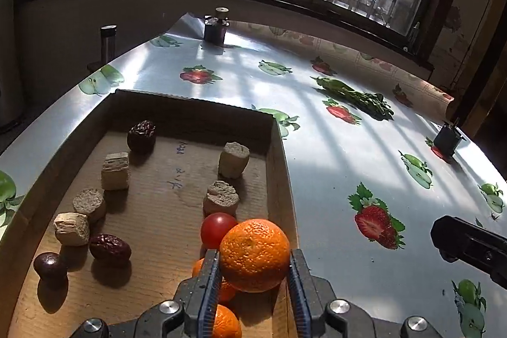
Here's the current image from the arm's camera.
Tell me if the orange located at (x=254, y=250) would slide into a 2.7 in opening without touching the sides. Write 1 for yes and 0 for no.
1
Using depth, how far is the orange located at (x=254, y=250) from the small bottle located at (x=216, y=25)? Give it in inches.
24.4
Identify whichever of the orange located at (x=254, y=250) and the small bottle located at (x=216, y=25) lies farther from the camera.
small bottle
